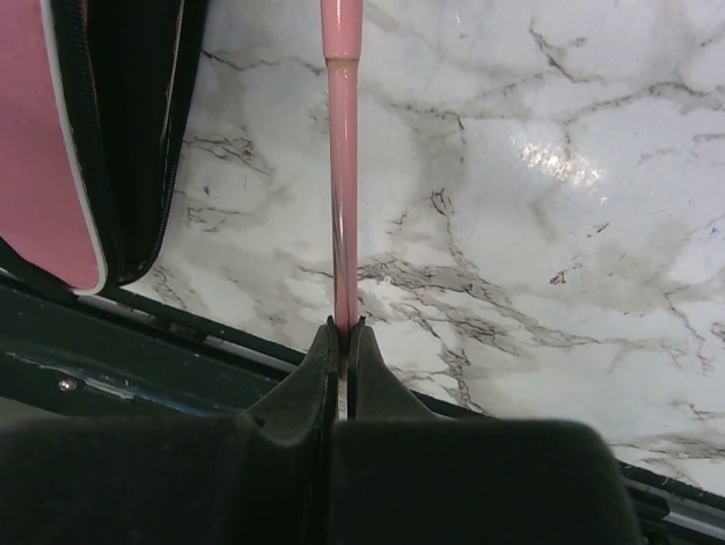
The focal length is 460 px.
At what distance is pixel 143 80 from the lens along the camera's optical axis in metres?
0.159

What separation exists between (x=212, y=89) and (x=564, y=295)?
0.185 meters

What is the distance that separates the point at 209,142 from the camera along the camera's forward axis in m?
0.202

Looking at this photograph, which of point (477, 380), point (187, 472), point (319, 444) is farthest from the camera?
point (477, 380)

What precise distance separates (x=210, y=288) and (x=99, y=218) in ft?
0.274

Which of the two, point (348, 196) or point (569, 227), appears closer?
point (348, 196)

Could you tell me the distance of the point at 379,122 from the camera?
18.5 centimetres

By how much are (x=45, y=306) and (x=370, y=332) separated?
0.249 metres

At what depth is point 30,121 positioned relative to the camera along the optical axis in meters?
0.152

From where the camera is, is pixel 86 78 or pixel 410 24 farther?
pixel 410 24

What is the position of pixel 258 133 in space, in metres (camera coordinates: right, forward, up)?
(-0.045, 0.196, 0.059)

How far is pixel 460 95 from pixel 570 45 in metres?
0.041

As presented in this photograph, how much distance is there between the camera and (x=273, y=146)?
19.9cm

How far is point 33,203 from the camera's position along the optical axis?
0.181 meters

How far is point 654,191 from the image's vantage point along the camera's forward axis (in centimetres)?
18.3

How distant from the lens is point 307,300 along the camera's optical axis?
0.249 meters

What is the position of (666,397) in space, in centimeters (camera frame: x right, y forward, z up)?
(17.0, 24.8, -7.0)

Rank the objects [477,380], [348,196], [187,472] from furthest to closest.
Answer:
[477,380], [348,196], [187,472]

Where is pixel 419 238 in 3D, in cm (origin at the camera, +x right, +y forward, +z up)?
(2.7, 21.4, 1.6)

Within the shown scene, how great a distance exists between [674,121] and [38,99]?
221 mm

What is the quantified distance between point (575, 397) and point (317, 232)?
0.576 ft

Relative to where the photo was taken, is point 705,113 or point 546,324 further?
point 546,324

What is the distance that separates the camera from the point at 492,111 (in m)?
0.175
